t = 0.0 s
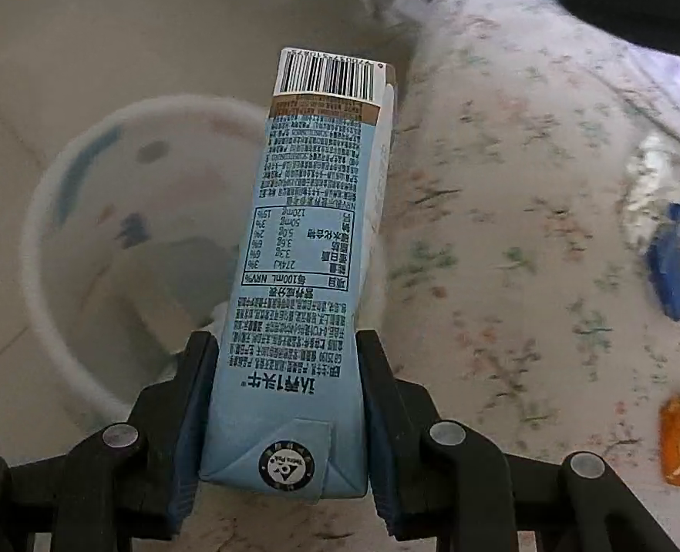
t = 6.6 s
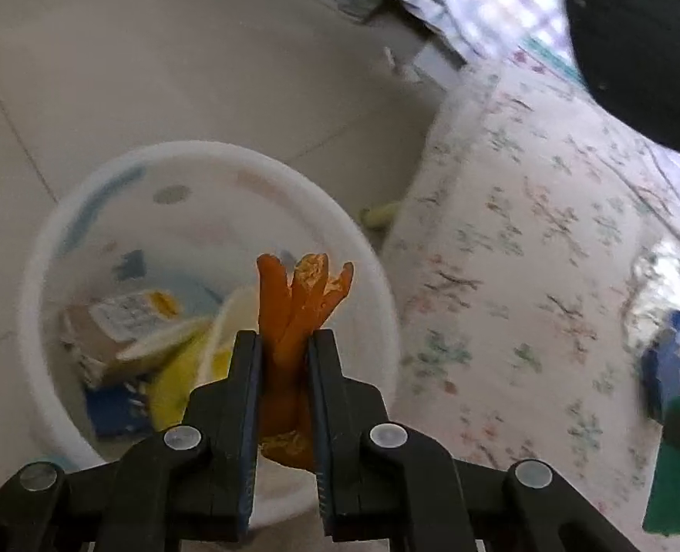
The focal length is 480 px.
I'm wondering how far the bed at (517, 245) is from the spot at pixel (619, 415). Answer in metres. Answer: 0.146 m
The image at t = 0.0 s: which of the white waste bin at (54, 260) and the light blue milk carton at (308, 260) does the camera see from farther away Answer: The white waste bin
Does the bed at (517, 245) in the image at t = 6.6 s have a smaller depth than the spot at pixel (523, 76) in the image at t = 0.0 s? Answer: Yes
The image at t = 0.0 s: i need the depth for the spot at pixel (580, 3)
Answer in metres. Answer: 0.385 m
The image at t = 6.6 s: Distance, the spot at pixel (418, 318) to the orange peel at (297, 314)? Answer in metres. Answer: 0.163 m
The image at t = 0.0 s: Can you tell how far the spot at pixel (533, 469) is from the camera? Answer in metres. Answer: 0.076 m
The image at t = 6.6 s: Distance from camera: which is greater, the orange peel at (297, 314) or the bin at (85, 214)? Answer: The bin
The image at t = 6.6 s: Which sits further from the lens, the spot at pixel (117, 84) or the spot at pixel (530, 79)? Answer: The spot at pixel (117, 84)
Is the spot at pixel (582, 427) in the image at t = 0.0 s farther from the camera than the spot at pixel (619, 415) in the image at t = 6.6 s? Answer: No
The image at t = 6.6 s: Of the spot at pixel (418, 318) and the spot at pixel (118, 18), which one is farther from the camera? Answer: The spot at pixel (118, 18)
